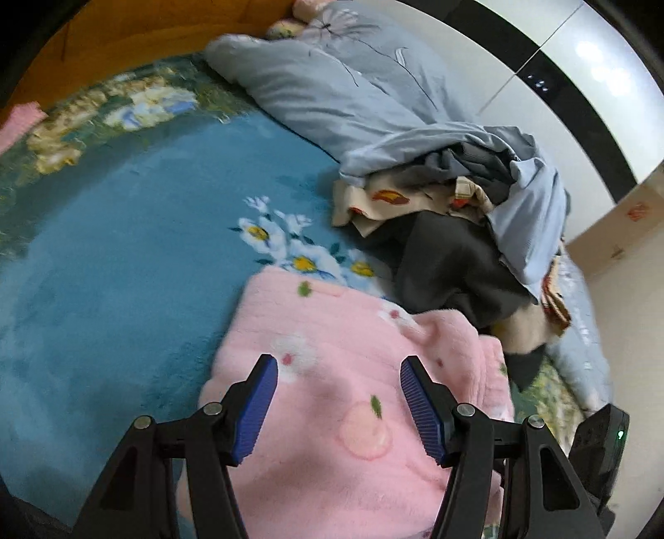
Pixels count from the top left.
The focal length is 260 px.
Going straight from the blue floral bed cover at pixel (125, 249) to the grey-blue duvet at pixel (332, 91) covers 39.1 cm.
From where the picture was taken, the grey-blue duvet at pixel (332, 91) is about 34.0 cm away.
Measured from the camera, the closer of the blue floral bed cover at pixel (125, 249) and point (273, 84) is the blue floral bed cover at pixel (125, 249).
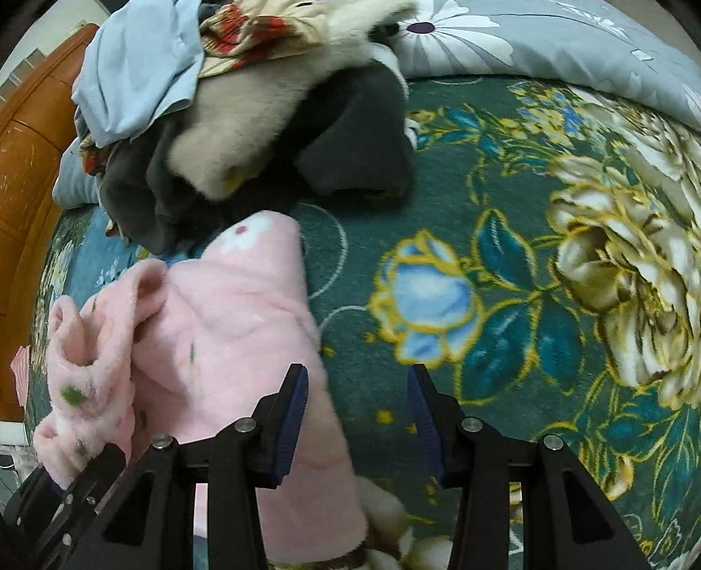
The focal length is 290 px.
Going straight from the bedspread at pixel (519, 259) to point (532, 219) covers 3.2 cm.
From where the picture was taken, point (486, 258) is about 15.4 cm away.
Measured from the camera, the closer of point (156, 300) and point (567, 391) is point (567, 391).
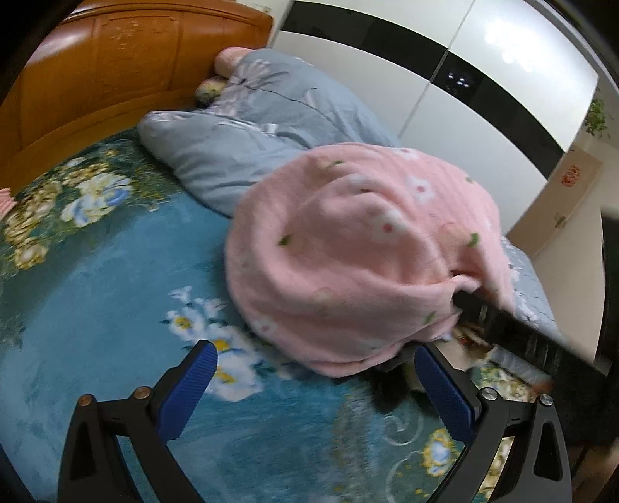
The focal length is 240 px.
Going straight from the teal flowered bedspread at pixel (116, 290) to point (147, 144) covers 41.9 cm.
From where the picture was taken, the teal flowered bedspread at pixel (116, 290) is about 26.4 cm away.
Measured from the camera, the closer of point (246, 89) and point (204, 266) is point (204, 266).
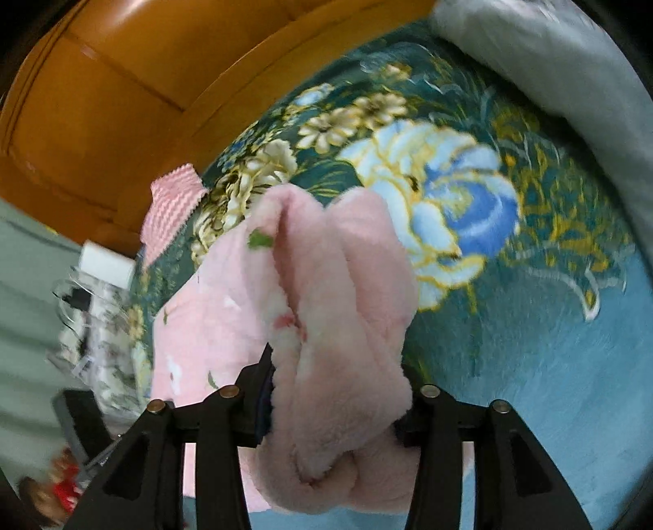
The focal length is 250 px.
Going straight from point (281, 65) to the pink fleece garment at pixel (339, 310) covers 44.2 cm.
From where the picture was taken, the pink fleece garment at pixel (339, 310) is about 8.5 cm away.
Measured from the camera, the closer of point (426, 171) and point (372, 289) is point (372, 289).
